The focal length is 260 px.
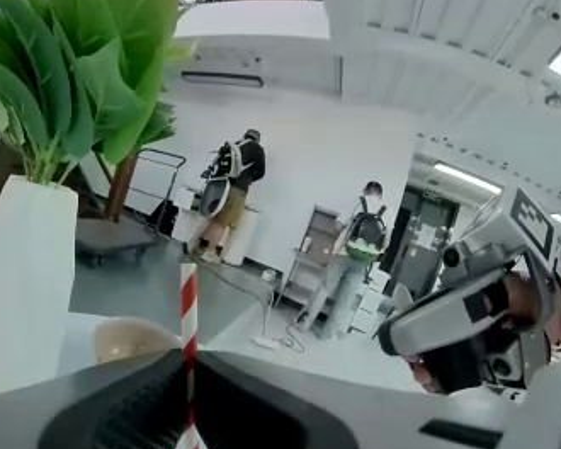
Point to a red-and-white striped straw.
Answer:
(191, 444)

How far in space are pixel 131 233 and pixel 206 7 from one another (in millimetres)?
2540

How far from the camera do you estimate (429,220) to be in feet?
17.82

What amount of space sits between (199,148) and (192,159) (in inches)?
6.96

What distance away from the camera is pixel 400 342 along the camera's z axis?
0.547 feet

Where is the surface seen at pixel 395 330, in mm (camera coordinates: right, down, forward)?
(78, 67, 167)

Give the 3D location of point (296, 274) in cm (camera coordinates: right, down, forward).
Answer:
(20.6, 60.6, 320.5)

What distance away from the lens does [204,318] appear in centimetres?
141.5

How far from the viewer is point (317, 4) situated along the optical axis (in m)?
2.06

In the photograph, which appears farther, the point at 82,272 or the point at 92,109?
the point at 82,272

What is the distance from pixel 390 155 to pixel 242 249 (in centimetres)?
211.4

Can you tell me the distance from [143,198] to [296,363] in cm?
305.3

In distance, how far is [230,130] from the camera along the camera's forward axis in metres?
3.42

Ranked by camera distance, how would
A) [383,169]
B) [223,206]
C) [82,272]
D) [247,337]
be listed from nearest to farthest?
[82,272] → [247,337] → [223,206] → [383,169]

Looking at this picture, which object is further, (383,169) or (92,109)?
(383,169)

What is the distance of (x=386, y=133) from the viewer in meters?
3.20

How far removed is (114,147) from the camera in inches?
4.05

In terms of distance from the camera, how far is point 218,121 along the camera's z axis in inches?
135.58
